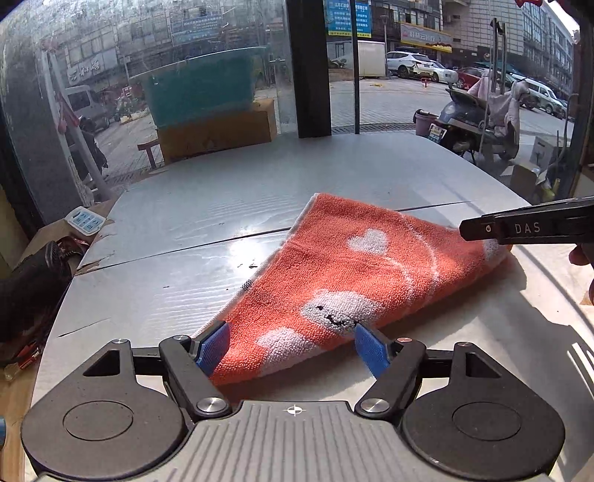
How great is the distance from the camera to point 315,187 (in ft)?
1.203

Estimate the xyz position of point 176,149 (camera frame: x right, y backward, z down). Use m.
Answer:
(-0.309, -0.646, -0.288)

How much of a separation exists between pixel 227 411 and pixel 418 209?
12.48 inches

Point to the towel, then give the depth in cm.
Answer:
(349, 274), 21.5 cm

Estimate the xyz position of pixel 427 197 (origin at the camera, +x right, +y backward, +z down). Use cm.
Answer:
(17.6, -33.2, -8.1)

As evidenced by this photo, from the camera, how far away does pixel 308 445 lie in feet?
0.156

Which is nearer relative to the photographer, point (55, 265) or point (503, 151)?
point (55, 265)

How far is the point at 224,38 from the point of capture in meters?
0.427

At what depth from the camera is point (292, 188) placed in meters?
0.370

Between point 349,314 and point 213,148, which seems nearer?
point 349,314

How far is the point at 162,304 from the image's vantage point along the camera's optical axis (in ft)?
0.755

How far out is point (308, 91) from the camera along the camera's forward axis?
502mm

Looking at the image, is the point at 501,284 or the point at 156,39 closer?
the point at 501,284

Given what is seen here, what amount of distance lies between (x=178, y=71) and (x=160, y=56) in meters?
0.059

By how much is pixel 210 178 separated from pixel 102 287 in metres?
0.252

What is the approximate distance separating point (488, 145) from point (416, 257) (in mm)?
2763

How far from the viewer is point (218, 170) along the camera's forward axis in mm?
452

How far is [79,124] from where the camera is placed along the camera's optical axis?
43.8 centimetres
